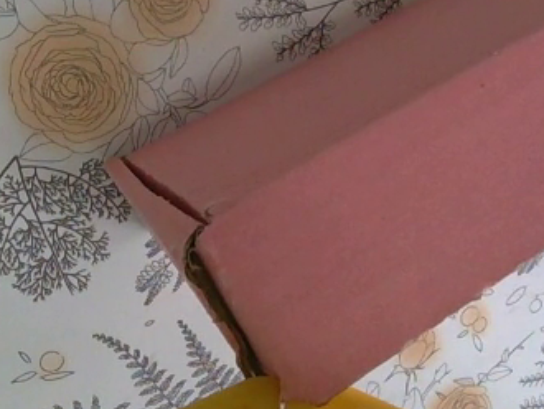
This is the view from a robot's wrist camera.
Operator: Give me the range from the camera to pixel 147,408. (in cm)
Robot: About 22.5 cm from the camera.
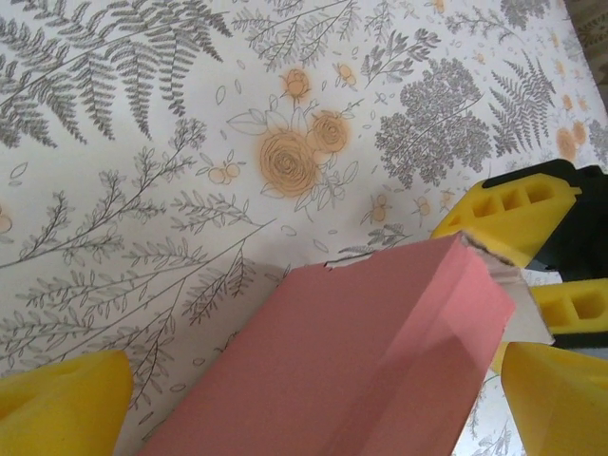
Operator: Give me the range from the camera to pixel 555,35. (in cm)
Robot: About 44.6 cm from the camera.
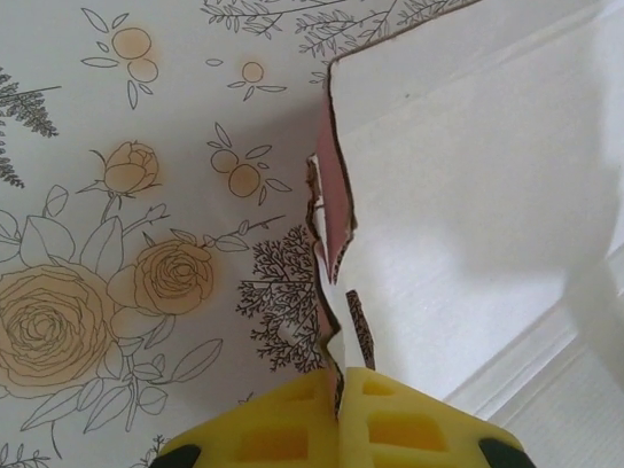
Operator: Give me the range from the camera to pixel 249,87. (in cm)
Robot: About 17.1 cm from the camera.
